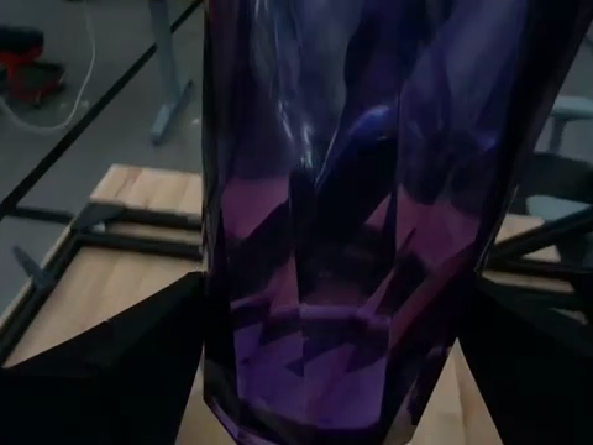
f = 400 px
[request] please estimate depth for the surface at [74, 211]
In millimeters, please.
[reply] ~1823 millimeters
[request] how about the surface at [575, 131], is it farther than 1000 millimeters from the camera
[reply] yes
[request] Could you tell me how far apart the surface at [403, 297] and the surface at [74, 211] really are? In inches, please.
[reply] ~79.8 inches
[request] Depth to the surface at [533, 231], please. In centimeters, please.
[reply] ~48.0 centimeters
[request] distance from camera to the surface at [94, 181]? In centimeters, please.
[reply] ~198.4 centimeters
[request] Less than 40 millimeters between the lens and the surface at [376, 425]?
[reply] no
